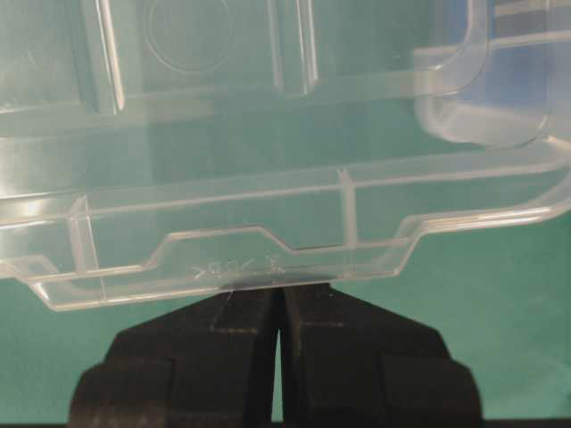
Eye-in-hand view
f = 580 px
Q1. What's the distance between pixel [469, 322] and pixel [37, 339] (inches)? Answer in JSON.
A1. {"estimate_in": 9.5}

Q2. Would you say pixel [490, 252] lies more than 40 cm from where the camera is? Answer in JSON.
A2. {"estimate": false}

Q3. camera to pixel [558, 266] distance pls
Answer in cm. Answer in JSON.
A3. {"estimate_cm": 34.7}

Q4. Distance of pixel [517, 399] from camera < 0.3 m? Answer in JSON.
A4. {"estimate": false}

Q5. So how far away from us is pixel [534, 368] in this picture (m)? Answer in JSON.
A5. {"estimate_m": 0.355}

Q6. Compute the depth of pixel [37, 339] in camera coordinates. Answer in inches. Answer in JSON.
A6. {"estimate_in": 11.8}

